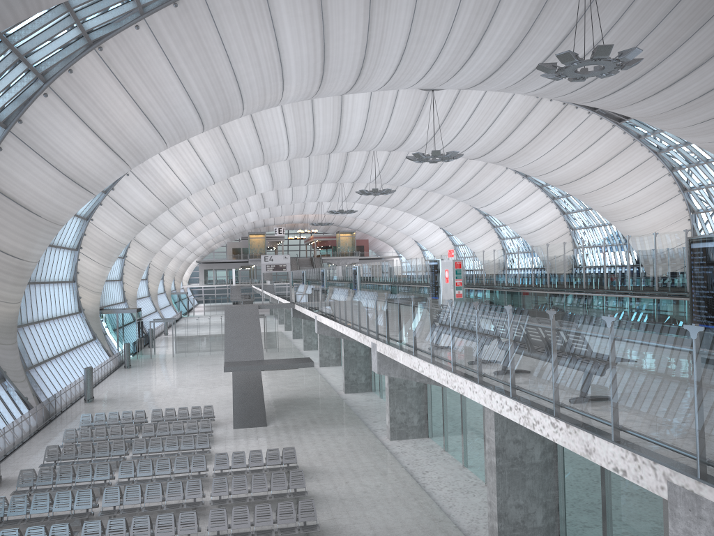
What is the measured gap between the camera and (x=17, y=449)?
24.0 m

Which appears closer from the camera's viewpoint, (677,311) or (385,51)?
(677,311)

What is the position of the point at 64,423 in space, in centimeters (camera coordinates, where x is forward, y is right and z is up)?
(2826, -1337, -709)

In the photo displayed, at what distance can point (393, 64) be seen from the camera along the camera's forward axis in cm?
3047

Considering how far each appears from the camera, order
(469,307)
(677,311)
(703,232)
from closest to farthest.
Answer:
(469,307)
(677,311)
(703,232)

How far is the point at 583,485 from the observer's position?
13.6m

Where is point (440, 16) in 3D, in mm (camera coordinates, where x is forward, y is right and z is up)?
(27462, 3701, 11164)

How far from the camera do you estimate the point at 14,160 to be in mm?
24593

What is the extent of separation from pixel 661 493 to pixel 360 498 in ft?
46.5

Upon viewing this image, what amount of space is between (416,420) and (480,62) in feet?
60.4

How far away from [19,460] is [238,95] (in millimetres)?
17702

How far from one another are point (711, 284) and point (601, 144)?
43841mm

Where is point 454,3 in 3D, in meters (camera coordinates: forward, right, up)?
(26.93, 4.27, 11.50)

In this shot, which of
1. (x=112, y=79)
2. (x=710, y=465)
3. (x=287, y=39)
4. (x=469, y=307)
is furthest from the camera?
(x=287, y=39)

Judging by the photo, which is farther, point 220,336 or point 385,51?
point 220,336

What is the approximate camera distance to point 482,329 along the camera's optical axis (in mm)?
7833

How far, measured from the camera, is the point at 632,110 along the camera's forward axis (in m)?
37.6

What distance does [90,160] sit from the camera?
1065 inches

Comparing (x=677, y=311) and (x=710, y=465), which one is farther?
(x=677, y=311)

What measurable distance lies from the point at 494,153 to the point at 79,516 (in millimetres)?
43860

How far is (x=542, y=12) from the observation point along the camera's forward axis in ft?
92.2

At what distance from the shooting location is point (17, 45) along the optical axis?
2016cm

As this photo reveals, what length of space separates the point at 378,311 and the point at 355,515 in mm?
6455
